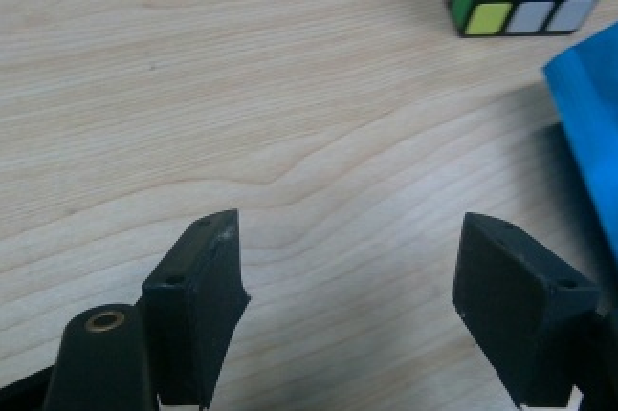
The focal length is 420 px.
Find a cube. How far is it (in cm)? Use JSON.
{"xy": [485, 18], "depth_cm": 17.5}
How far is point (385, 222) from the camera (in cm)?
14.1
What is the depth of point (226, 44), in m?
0.18
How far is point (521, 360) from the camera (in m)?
0.07
